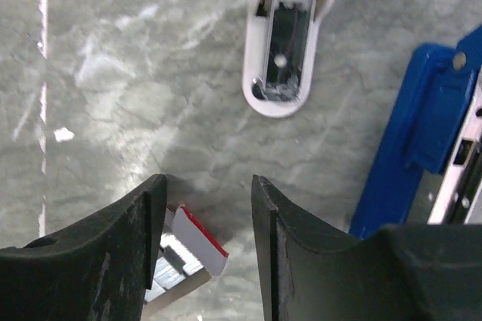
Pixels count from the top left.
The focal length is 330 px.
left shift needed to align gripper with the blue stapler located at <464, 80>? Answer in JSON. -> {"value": false}
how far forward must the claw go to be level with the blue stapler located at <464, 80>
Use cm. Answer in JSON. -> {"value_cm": 0.8}
